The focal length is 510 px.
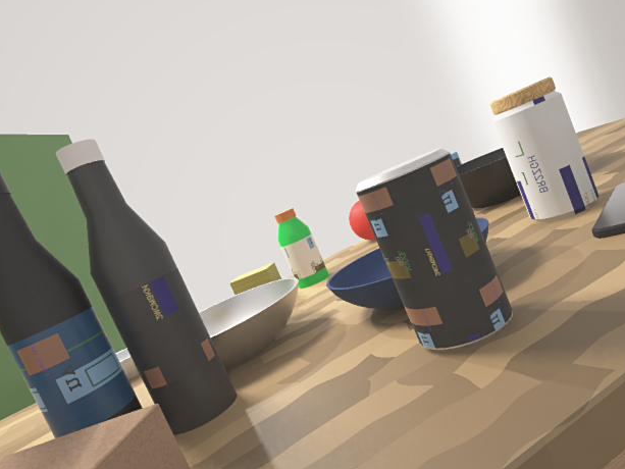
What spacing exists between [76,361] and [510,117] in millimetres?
443

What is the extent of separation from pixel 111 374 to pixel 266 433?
0.421ft

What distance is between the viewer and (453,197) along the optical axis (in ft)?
1.023

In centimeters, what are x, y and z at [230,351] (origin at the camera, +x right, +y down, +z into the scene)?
(-7.4, 10.6, 46.7)

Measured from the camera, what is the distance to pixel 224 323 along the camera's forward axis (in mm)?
612

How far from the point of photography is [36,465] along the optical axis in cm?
26.8

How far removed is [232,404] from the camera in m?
0.405

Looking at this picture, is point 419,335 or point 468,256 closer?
point 468,256

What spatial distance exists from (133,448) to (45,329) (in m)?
0.140

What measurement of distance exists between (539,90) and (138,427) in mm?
458

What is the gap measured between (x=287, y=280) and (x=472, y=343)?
0.968 feet

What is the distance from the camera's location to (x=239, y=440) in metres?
0.334

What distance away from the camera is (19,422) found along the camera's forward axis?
2.231 ft

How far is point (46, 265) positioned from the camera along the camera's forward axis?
0.366 m

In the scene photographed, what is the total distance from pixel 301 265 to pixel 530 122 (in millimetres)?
364

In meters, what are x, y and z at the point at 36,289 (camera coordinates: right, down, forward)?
(-0.188, 0.037, 0.354)

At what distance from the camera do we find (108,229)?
0.382 metres

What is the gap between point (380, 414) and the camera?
287 millimetres

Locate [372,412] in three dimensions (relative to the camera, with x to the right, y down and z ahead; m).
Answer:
(0.035, 0.102, 0.293)
